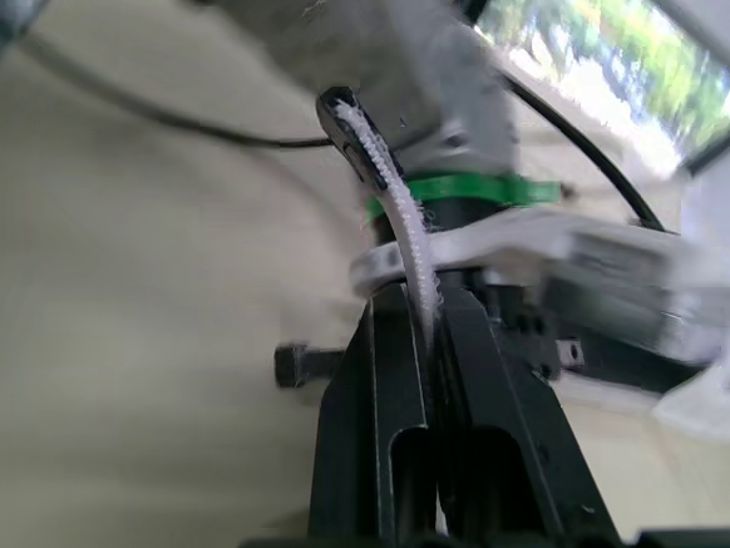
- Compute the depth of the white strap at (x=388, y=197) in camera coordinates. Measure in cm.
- 7.9 cm
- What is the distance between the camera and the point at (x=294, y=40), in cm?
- 15.3 cm
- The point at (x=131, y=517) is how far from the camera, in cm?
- 12.6 cm
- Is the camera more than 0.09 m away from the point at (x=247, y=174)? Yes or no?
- yes
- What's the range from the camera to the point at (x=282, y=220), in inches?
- 8.7 in
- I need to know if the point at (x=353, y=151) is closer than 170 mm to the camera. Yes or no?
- yes
